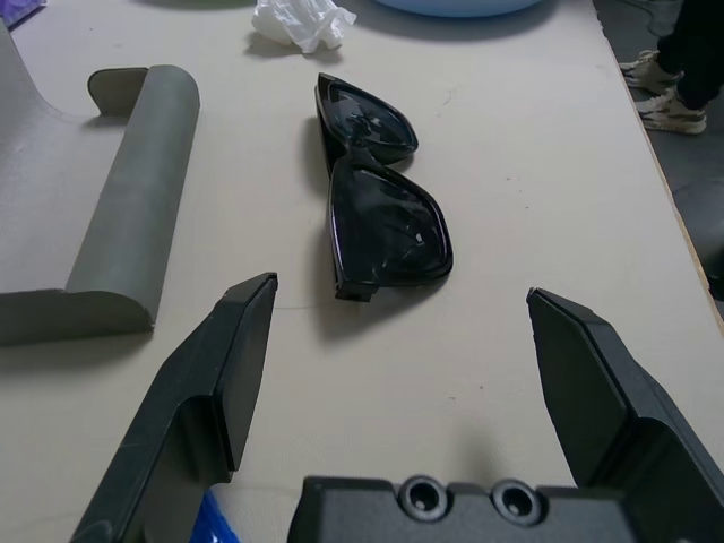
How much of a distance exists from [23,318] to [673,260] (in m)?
0.26

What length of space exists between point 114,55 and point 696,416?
38.2 centimetres

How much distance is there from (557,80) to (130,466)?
321mm

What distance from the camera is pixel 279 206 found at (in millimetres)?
212

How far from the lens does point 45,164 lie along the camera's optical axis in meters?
0.23

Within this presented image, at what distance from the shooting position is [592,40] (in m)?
0.33

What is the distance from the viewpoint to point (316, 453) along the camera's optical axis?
0.14m

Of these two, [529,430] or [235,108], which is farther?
[235,108]

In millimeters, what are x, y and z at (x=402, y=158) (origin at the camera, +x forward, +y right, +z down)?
(231, 21, -60)

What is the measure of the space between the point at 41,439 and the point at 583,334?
160 millimetres

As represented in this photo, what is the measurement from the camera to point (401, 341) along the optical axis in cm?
16.6

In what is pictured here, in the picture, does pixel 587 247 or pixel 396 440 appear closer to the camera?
pixel 396 440

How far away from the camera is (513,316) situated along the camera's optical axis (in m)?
0.17

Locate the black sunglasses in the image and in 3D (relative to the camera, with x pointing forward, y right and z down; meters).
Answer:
[380,203], at (0.190, 0.008, -0.031)

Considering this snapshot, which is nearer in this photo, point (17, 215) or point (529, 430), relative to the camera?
point (529, 430)

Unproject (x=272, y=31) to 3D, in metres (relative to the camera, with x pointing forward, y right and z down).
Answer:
(0.314, -0.063, -0.173)

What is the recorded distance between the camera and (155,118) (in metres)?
0.21

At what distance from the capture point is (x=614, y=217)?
0.21 m
